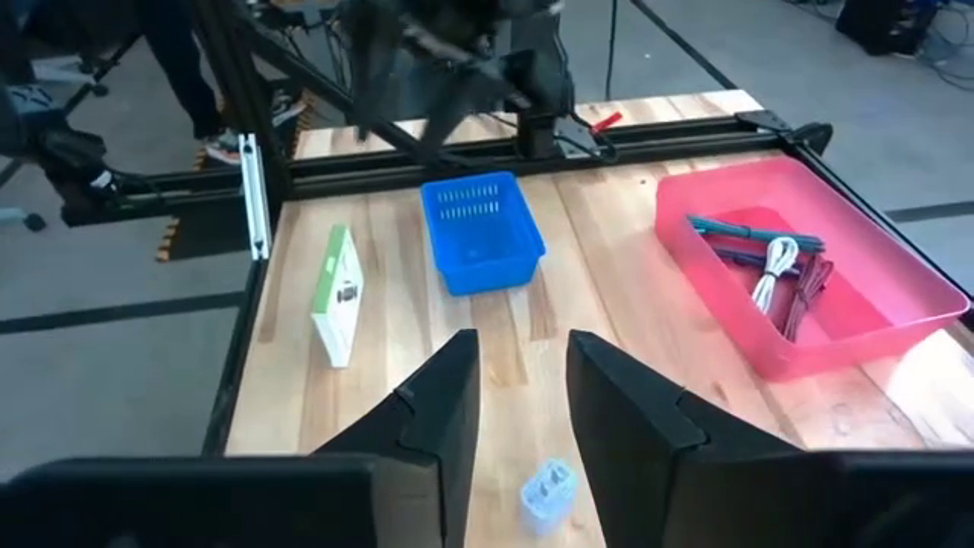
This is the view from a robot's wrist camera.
To fit around the lavender block, the fingers should spread 1.9in.
